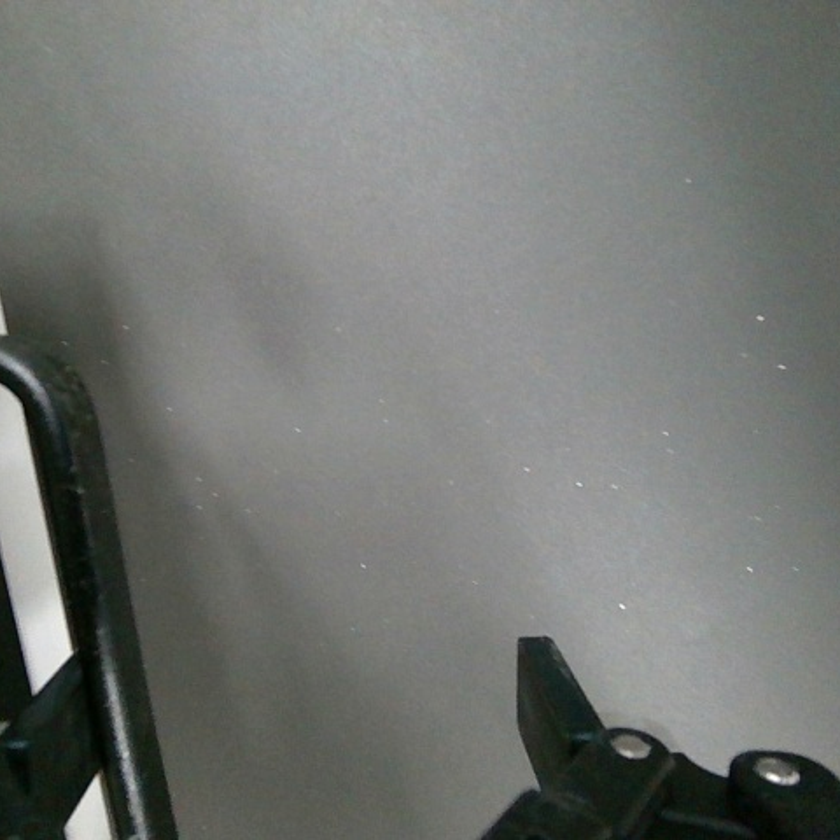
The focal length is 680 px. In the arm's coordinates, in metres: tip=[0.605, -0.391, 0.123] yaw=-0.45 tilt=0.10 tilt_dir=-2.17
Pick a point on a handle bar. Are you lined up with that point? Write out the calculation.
Handle bar: at (83, 580)
Going straight down, the gripper lands at: (346, 516)
Offset right in the picture ≈ -0.040 m
Offset up in the picture ≈ 0.042 m, ignoring height (the point only appears below the landing spot because of the viewpoint)
Picture right, in the arm's axes = (cos(yaw), sin(yaw)) = (cos(-0.45), sin(-0.45)) = (0.900, -0.435)
Picture up, in the arm's axes = (-sin(yaw), cos(yaw)) = (0.435, 0.900)
Move = offset right · picture right + offset up · picture up = -0.040 · (0.900, -0.435) + 0.042 · (0.435, 0.900) = (-0.018, 0.055) m
Target = tip + move = (0.605, -0.391) + (-0.018, 0.055) = (0.587, -0.336) m
Distance to move = √((-0.018)² + 0.055²) = 0.058 m
Lined up (within 0.02 m)? 0.058 ≥ 0.02, so no
